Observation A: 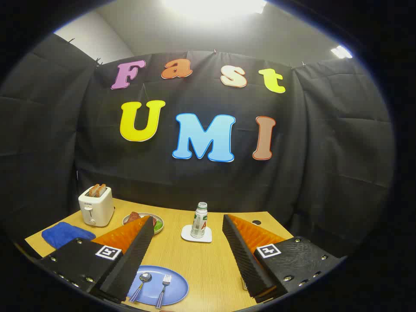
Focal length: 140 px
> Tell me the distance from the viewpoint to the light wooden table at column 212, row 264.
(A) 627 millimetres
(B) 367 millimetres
B
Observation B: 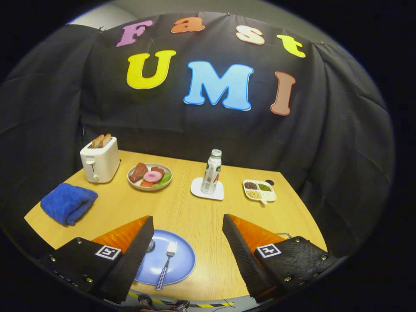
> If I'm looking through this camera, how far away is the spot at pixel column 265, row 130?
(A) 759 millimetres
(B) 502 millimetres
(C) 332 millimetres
A
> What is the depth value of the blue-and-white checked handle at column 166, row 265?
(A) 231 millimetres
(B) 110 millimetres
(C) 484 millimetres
A
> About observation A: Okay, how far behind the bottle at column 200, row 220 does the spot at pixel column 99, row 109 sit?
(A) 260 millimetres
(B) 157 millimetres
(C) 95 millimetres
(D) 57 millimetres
A
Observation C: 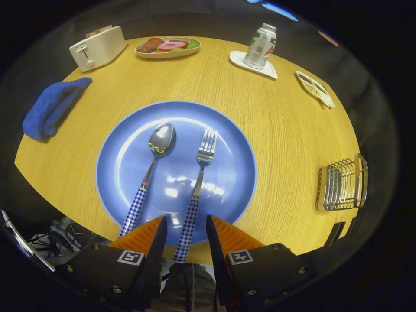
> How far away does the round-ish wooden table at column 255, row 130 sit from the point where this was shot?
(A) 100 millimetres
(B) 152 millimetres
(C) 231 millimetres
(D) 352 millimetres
C
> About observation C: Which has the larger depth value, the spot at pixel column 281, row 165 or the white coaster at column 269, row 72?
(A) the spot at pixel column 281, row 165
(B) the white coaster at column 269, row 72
B
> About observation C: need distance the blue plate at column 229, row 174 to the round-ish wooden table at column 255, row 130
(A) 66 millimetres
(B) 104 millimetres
B
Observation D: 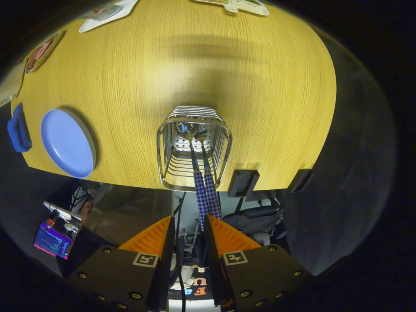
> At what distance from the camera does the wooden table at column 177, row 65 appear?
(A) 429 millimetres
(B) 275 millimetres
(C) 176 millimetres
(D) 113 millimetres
C
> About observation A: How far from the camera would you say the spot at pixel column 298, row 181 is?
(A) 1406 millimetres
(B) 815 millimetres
B
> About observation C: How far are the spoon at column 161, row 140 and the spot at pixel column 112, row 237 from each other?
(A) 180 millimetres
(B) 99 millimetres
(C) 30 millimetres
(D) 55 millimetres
A
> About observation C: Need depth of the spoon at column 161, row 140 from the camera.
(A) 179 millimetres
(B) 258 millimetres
A
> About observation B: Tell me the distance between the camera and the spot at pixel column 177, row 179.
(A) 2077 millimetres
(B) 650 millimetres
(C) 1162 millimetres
B
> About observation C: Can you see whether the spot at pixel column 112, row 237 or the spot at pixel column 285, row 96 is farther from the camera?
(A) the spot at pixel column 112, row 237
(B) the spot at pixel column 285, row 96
B
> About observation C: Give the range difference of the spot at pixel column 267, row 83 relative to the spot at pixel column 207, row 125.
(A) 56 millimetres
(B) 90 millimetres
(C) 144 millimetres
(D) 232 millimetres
B
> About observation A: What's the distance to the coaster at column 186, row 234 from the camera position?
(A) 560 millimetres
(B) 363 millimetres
A
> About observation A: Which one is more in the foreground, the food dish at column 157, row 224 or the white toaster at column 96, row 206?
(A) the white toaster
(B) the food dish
A
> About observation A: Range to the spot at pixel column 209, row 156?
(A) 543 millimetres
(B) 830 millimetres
B
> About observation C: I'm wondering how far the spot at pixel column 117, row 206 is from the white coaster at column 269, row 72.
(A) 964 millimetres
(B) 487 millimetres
B
